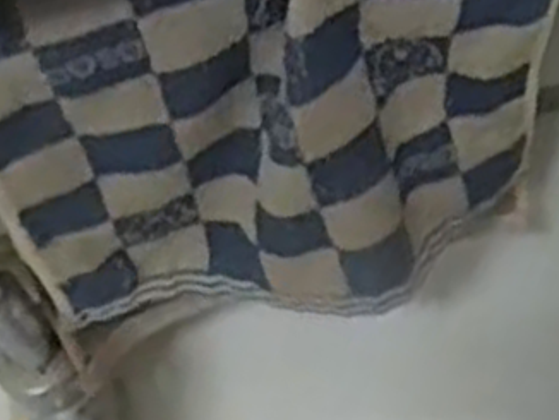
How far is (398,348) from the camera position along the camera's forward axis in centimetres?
67.7

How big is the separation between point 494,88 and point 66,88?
6.32 inches

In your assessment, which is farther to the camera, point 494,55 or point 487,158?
point 487,158

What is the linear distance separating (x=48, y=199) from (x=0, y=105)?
0.224 ft

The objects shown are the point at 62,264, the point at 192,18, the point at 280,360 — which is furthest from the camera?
the point at 280,360

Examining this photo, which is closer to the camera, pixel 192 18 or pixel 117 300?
pixel 192 18

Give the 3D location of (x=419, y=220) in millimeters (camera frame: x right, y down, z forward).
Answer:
(55, 4, 516)

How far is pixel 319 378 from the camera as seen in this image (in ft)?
2.20

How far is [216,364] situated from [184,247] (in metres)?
0.15

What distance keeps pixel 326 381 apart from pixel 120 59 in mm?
313

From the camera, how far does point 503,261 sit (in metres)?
0.67

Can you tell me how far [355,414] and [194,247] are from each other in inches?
7.45

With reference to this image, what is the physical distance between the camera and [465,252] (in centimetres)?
66.8

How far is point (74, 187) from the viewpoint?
0.47m

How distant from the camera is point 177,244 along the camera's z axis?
0.53m

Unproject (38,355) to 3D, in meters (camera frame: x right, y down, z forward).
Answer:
(-0.106, 0.064, 0.571)

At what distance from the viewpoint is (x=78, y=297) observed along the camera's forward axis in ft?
1.76

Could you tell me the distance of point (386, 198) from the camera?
484mm

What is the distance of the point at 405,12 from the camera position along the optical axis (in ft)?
1.35

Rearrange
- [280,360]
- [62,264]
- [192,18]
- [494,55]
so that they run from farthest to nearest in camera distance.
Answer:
[280,360] → [62,264] → [494,55] → [192,18]

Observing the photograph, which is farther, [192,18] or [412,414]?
[412,414]

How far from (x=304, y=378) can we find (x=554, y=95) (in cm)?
19.0

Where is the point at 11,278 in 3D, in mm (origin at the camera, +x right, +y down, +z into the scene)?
(-104, 27, 505)
